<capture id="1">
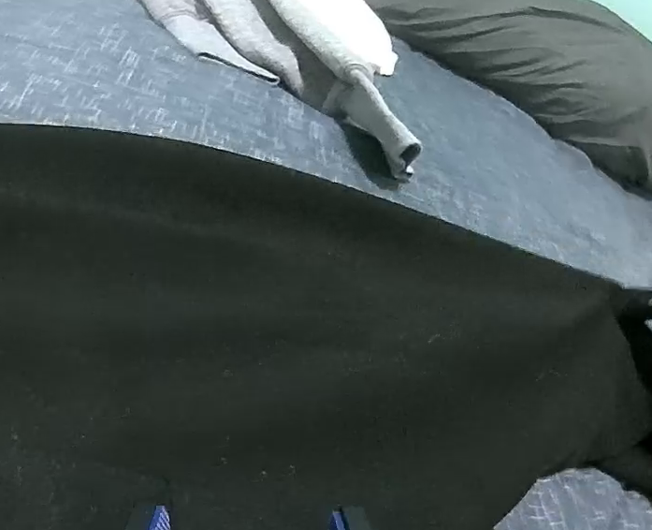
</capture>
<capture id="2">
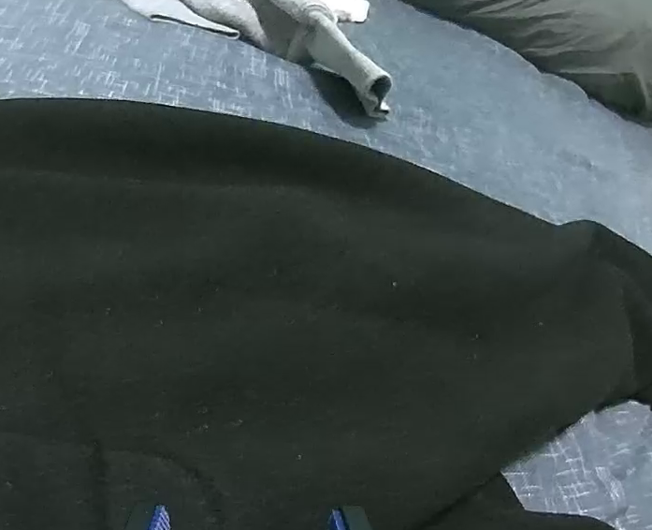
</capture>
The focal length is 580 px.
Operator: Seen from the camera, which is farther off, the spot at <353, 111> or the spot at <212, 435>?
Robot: The spot at <353, 111>.
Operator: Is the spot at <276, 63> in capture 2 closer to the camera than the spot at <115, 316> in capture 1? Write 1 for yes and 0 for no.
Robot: 0
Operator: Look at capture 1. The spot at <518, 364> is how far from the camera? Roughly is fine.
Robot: 245 mm.
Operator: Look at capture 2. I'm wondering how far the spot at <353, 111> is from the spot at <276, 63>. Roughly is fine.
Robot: 65 mm.
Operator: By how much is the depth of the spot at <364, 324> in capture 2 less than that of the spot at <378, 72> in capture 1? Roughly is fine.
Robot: 439 mm.
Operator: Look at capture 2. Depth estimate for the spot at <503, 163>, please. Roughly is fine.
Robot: 470 mm.
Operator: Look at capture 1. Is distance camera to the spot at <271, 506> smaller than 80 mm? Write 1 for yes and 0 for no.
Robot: 0
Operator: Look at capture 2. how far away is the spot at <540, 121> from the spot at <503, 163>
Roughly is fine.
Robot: 208 mm.
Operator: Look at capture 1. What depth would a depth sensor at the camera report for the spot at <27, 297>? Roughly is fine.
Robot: 159 mm.
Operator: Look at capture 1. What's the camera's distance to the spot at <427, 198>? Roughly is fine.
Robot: 444 mm.
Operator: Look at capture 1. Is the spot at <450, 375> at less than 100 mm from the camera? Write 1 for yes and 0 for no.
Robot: 0
